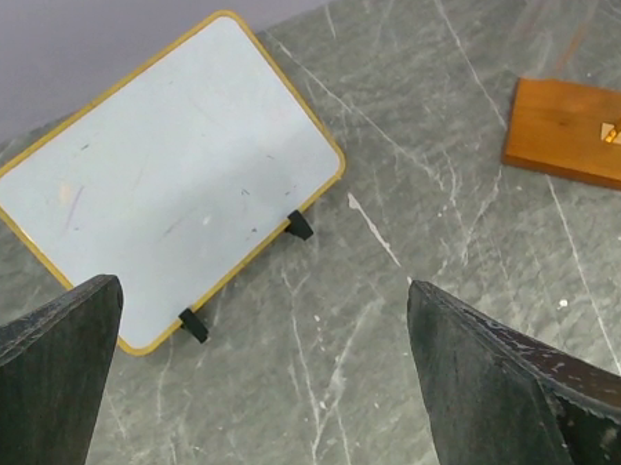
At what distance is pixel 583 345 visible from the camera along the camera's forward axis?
52.2cm

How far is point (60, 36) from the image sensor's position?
0.570 meters

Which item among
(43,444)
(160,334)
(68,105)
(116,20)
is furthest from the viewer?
(68,105)

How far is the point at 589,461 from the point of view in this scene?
6.8cm

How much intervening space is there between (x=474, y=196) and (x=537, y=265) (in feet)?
0.313

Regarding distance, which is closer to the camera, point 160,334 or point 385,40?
point 160,334

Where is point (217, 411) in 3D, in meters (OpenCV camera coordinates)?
(-0.087, 0.166, 0.497)

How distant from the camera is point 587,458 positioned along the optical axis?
69mm

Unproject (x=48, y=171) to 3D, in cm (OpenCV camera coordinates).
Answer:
(-23.3, -5.4, 46.3)

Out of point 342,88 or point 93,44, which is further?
point 342,88

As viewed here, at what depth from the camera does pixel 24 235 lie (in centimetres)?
45.4

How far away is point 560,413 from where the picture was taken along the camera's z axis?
0.245ft

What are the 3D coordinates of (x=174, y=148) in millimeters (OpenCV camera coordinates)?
(-131, -81, 509)

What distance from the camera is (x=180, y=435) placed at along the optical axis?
0.488 metres

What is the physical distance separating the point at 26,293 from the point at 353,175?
37.5 cm

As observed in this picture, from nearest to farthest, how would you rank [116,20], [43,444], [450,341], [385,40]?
[43,444]
[450,341]
[116,20]
[385,40]

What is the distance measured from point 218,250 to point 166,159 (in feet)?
0.332

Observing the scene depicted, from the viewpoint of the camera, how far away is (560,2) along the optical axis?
47.2cm

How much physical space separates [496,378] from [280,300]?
45.6 centimetres

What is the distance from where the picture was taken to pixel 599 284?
0.548m

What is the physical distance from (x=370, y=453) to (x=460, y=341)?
0.408 meters

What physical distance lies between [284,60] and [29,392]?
64.5 cm

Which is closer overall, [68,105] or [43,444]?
[43,444]
